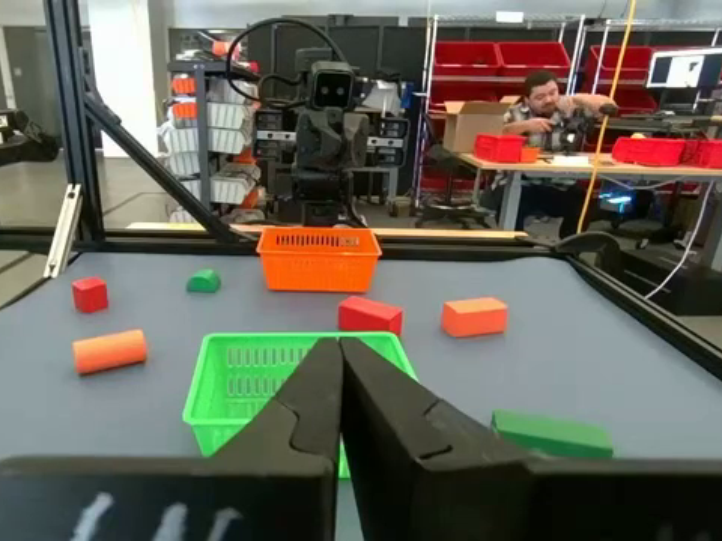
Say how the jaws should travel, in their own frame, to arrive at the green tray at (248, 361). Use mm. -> In the end effector's own frame, reaching the green tray at (248, 361) takes a move of 44 millimeters left, 144 millimeters down and 238 millimeters forward.
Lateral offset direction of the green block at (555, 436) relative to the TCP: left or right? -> Going by the photo, right.
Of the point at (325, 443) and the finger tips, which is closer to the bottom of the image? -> The point at (325, 443) is nearer the bottom of the image than the finger tips.
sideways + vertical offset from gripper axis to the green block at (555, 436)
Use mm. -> Move the gripper 176 millimeters right and 172 millimeters down.
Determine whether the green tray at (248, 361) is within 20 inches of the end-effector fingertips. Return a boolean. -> True
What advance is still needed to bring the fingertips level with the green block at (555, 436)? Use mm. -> 182 millimeters forward.
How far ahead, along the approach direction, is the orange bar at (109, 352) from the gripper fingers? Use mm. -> Something like 279 millimeters.
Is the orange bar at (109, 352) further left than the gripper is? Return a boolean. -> True
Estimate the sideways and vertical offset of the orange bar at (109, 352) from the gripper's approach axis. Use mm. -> The sideways and vertical offset from the gripper's axis to the orange bar at (109, 352) is 171 millimeters left and 161 millimeters down.
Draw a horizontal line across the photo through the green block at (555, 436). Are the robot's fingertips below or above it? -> The robot's fingertips appear above the green block at (555, 436) in the photo.
